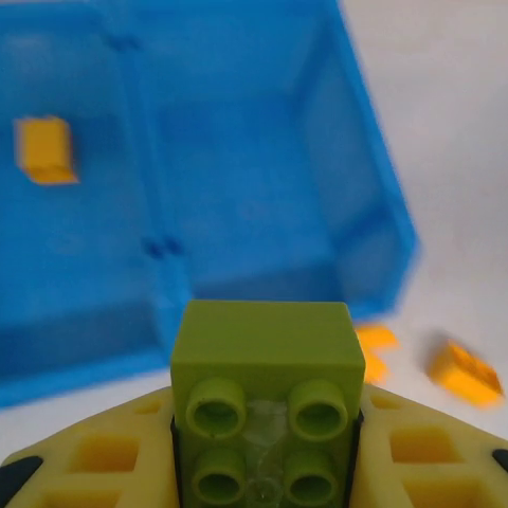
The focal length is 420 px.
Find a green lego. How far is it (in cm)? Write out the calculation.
Location: (267, 404)
Opposite edges: (175, 404), (359, 404)
Size in pixels = 359 - 175 = 184 px
Actual size: about 3.1 cm
Distance = focal length * actual size / size in pixels = 420 * 3.1 / 184 = 7.1 cm
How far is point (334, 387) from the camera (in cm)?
6.9
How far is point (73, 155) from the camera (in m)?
0.340
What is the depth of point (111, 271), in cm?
32.9
